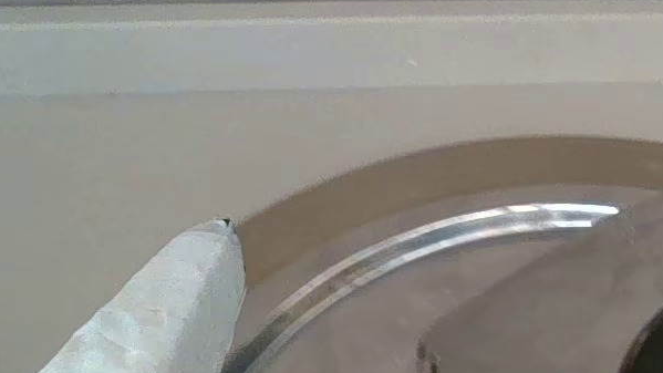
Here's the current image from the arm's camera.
the spot at <350, 35> observed depth: 28.8 centimeters
closer: the spot at <479, 194> or the spot at <342, 53>: The spot at <479, 194>
distance from the spot at <350, 35> to the spot at <296, 331>: 13.8 centimeters
the spot at <365, 68> distance from the spot at <479, 194>: 8.3 centimeters
the spot at <296, 331> depth (from camera): 18.9 centimeters
range to the spot at <365, 68>: 27.6 centimeters
